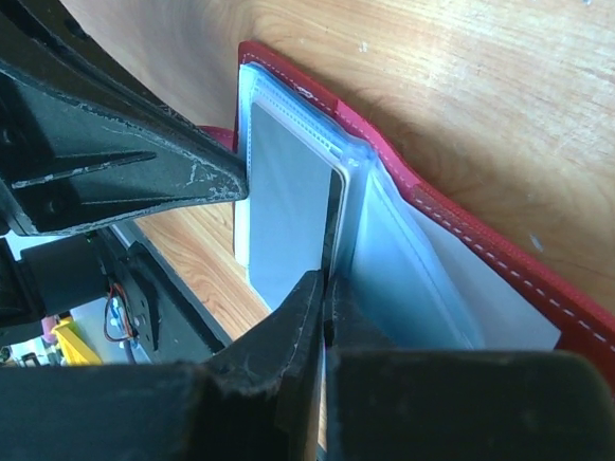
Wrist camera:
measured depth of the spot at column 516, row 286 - 10 cm
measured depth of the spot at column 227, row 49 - 18 cm
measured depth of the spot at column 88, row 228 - 18 cm
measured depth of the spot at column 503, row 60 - 10 cm
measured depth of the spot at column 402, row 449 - 3 cm
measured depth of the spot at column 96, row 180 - 18 cm
